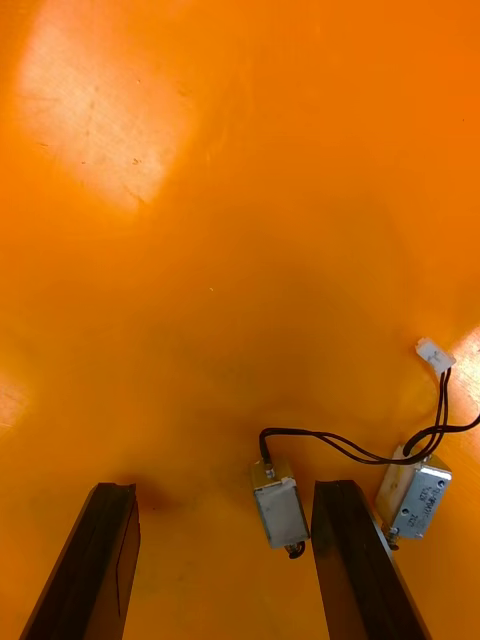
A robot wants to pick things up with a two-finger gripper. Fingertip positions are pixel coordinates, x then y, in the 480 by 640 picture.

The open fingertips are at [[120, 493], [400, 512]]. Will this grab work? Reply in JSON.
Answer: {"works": false, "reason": "blocked"}

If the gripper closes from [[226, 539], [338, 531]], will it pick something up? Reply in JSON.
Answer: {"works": true}

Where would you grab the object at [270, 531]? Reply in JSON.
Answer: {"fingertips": [[219, 517], [339, 483]]}

